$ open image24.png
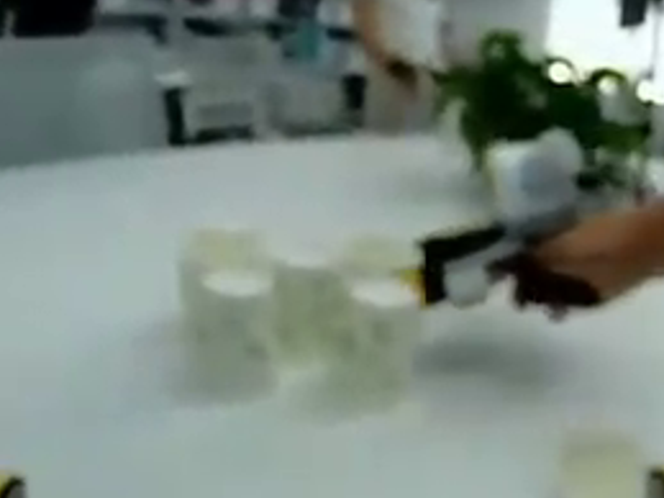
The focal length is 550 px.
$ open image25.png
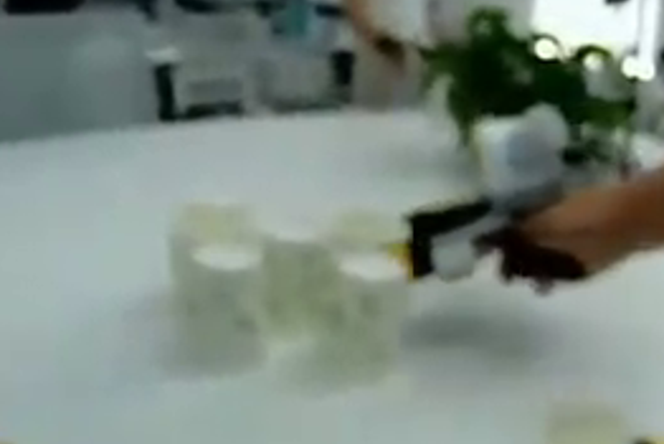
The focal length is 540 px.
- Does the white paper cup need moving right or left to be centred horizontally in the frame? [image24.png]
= right
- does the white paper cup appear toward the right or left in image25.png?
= left
